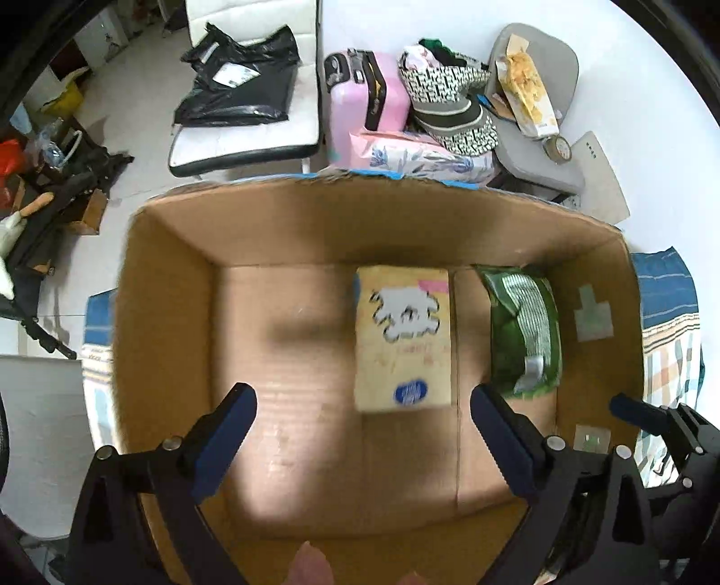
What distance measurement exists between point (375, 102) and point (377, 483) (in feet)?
2.569

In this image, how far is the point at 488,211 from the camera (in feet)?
0.445

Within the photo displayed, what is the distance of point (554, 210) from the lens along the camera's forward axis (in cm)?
12.9

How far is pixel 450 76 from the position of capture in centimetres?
48.1

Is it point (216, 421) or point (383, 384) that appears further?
point (383, 384)

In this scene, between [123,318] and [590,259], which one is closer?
[123,318]

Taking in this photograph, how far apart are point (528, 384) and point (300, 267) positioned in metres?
0.191

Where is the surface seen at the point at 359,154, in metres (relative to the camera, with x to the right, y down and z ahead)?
(-0.005, -0.413, 0.685)

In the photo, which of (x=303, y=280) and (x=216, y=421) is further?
(x=303, y=280)

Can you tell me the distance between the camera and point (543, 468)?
0.056 meters

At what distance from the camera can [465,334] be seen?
8.47 inches

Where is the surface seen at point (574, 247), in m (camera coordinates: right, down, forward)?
(0.177, -0.047, 0.176)

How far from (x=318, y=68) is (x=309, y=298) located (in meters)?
0.854

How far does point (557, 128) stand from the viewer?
1.966 ft

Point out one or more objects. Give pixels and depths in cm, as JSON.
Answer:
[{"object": "snack bag", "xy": [529, 95], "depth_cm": 55.4}, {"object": "black plastic bag", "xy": [239, 90], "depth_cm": 51.0}, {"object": "yellow tissue pack", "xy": [403, 338], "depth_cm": 16.5}, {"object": "pink suitcase", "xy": [367, 104], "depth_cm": 59.3}, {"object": "green packet", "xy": [524, 329], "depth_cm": 17.7}, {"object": "patterned bag", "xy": [450, 108], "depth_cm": 55.5}]

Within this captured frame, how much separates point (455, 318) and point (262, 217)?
0.163 metres

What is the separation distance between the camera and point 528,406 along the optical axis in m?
0.213

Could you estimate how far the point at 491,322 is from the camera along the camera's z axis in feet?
0.701
